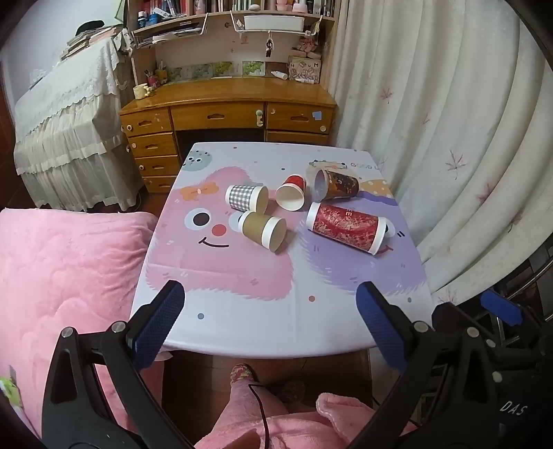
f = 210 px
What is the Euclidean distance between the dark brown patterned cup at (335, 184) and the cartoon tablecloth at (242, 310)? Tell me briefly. Looks like 42.5 centimetres.
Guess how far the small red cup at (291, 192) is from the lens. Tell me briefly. Estimated at 59.5 centimetres.
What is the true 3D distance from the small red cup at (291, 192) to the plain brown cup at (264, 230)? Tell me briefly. About 16.1 centimetres, straight-line.
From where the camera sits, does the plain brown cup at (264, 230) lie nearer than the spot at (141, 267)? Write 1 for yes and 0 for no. 1
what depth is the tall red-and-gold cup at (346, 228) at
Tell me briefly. I'd say 50.2 centimetres.
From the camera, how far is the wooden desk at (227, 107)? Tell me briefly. It's about 119.1 centimetres away.
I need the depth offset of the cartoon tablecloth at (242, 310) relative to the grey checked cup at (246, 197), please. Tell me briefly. That's about -15.8 centimetres.
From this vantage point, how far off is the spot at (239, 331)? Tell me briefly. Somewhere near 39.5 centimetres.
